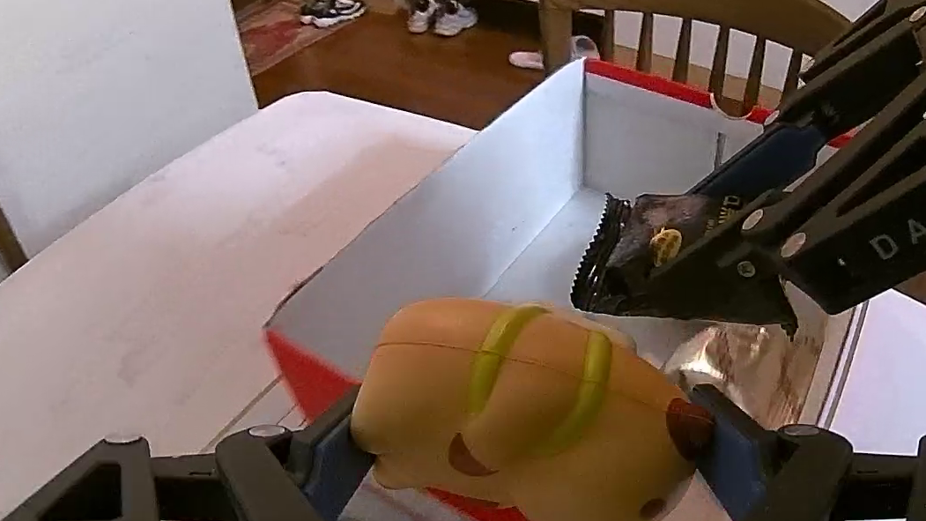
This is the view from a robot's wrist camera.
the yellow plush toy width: 40 mm
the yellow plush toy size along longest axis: 67 mm
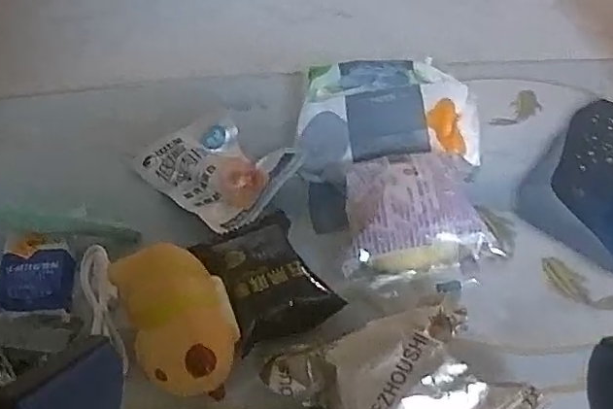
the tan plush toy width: 45 mm
